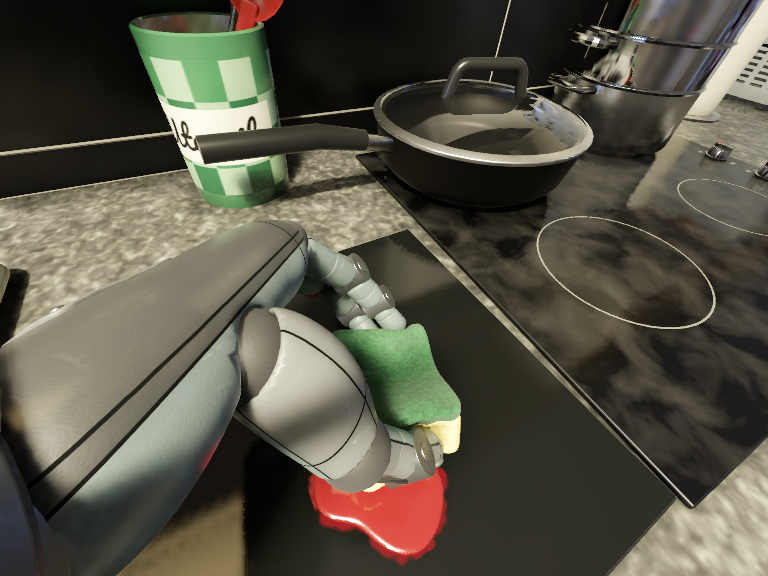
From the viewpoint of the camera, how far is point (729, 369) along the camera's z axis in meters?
0.261

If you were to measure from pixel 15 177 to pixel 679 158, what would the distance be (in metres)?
0.927

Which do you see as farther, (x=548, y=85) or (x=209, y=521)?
(x=548, y=85)

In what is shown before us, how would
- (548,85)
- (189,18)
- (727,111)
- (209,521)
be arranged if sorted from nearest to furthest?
(209,521) → (189,18) → (548,85) → (727,111)

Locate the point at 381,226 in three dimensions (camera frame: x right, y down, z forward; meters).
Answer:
(-0.003, -0.072, 0.378)

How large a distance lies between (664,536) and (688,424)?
0.081 metres

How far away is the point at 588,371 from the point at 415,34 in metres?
0.484

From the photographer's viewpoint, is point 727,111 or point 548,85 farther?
point 727,111

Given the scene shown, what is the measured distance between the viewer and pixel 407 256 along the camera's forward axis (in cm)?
33.4

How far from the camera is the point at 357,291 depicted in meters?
0.192

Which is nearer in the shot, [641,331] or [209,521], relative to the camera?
[209,521]

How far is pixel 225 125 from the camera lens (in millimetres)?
320

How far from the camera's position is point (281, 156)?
0.390 metres

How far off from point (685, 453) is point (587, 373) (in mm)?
71

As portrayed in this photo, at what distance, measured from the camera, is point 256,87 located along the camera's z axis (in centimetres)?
31.8

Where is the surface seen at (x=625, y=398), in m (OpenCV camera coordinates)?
(0.178, 0.082, 0.239)

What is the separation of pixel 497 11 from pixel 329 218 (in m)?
0.424

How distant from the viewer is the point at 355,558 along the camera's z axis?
16.9cm

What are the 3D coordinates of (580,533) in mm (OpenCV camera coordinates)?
(110, 137, 181)

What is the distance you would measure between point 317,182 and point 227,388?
1.331 feet

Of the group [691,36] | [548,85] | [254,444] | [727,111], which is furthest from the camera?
[727,111]

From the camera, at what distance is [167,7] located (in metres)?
0.332

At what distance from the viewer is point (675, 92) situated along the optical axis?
1.474 ft
